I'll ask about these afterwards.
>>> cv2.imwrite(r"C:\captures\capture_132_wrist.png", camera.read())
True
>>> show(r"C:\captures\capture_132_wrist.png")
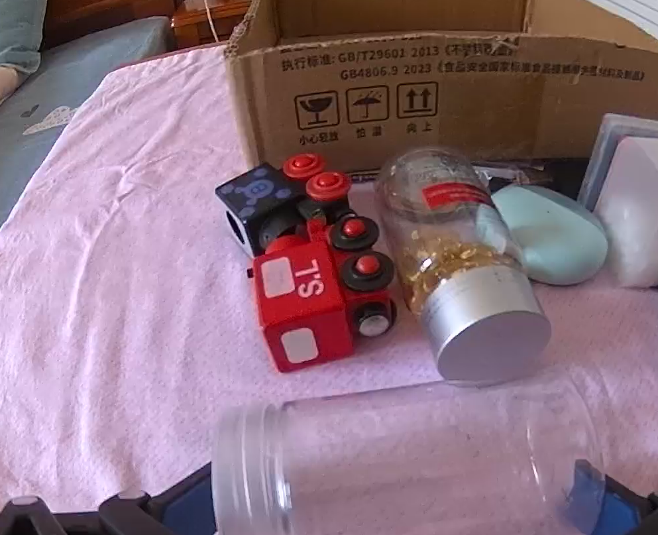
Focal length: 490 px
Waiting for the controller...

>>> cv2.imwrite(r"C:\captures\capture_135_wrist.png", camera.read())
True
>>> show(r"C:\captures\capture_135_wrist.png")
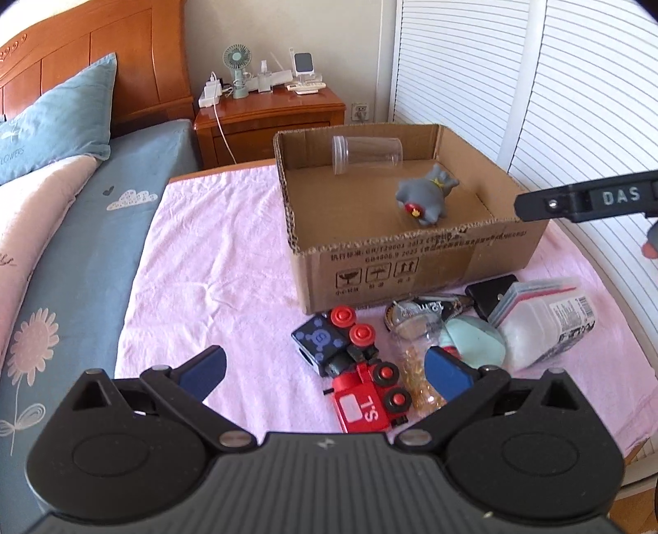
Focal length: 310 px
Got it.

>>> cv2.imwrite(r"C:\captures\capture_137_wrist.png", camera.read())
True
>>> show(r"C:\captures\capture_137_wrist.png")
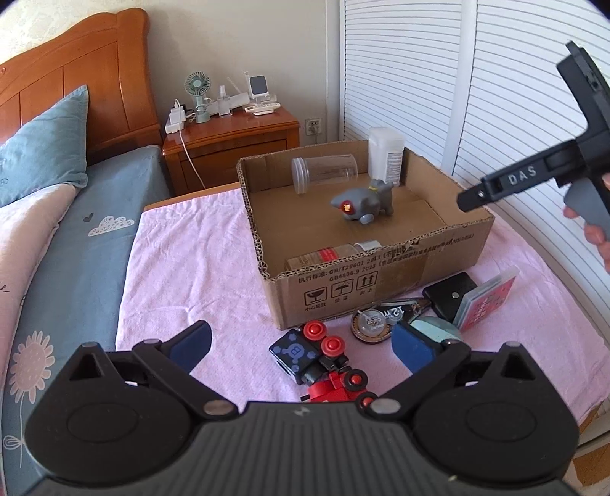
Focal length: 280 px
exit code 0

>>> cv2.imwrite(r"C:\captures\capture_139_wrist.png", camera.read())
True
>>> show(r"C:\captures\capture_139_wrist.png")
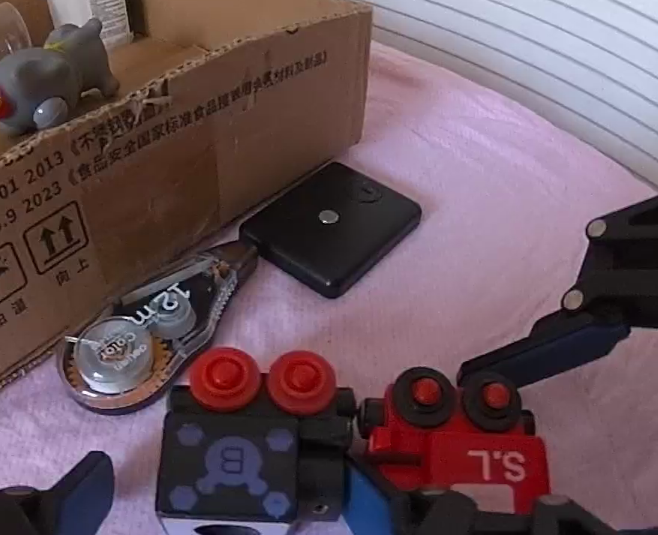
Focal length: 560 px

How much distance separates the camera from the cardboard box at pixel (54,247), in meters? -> 0.158 meters
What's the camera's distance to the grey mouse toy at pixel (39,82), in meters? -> 0.213 meters
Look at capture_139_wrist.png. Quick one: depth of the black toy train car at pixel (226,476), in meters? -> 0.123 meters
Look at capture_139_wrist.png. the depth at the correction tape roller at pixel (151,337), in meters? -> 0.185 meters
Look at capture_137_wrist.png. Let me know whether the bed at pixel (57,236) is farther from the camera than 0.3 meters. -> yes
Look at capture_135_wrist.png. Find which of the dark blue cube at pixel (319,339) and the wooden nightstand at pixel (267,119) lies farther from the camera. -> the wooden nightstand
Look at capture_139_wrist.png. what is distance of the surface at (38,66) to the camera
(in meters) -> 0.210 meters
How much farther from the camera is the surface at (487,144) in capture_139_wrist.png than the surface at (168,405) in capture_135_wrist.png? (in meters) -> 0.239 meters
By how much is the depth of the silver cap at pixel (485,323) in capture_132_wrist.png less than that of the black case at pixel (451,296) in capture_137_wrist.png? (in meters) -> 0.134 meters
